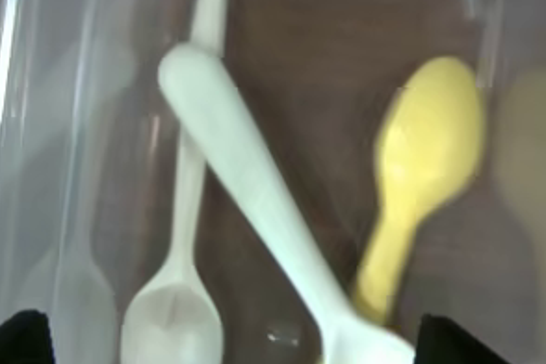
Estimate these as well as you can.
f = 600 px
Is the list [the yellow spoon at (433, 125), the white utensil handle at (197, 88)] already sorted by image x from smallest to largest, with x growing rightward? no
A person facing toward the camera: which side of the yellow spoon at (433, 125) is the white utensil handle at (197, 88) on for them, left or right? right
